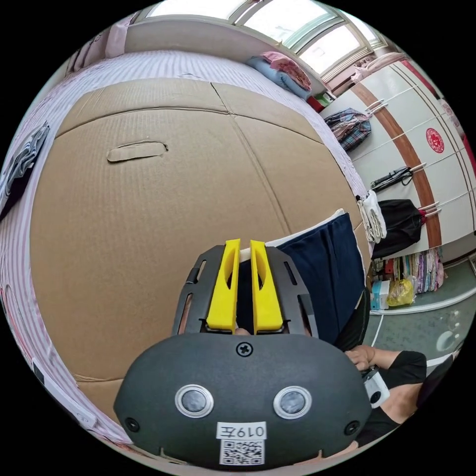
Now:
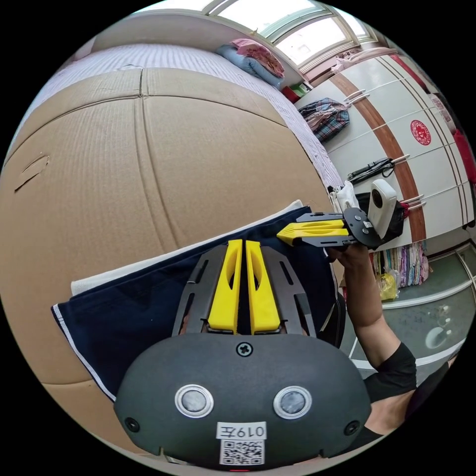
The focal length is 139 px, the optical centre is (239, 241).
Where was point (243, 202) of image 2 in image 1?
[313, 207]
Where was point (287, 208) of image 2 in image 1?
[333, 216]
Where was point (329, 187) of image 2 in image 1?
[357, 196]
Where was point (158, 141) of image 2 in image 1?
[262, 158]
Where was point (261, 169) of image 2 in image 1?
[317, 185]
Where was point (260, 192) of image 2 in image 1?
[319, 201]
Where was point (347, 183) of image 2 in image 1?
[371, 192]
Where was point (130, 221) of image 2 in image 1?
[264, 212]
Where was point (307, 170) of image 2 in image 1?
[342, 183]
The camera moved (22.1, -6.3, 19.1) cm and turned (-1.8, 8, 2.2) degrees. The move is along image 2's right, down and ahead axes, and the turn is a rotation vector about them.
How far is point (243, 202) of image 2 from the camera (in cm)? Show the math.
Match in image 1: (313, 207)
Lens distortion: too large to triangulate
Depth ~ 38.0 cm
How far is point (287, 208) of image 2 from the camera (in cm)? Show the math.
Match in image 1: (333, 216)
Lens distortion: too large to triangulate
Depth ~ 47.3 cm
